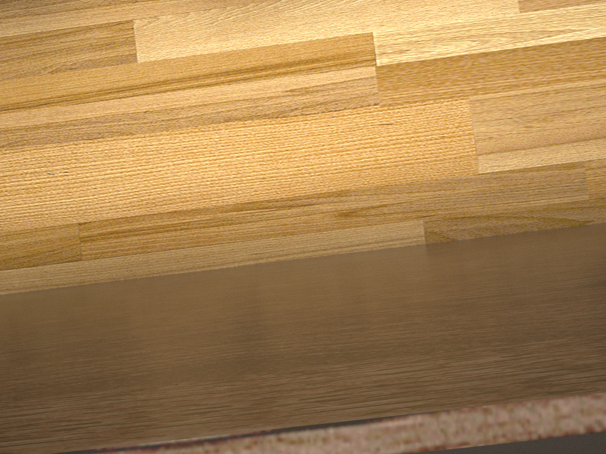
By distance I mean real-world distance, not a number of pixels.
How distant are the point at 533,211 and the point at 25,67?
1270 millimetres

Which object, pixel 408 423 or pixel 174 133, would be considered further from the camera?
pixel 174 133

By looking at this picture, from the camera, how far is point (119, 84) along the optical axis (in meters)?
1.27

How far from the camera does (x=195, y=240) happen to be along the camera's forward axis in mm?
1259

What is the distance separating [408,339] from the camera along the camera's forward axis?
414 millimetres

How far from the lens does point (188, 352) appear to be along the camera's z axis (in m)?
0.46

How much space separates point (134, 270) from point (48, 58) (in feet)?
1.82

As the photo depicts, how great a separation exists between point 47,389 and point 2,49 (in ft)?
3.80

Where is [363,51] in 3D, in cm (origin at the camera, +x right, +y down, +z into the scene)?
(14, -37, 125)

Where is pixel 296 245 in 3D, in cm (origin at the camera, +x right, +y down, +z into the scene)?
(-2, 10, 125)

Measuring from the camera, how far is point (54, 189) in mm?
1270

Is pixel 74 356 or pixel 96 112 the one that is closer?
pixel 74 356

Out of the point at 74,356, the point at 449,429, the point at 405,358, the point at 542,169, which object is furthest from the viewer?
the point at 542,169

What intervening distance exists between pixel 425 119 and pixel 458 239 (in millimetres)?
296

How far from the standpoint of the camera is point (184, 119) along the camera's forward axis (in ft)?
4.15

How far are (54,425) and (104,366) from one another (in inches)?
5.1

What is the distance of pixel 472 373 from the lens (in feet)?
1.04

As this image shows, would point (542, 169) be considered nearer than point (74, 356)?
No

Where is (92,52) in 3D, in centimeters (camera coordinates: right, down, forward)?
(-51, -37, 127)

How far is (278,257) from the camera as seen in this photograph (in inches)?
49.3

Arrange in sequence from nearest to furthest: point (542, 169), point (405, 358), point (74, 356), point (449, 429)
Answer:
point (449, 429) → point (405, 358) → point (74, 356) → point (542, 169)

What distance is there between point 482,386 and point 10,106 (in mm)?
1318

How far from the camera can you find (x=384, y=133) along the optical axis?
49.2 inches
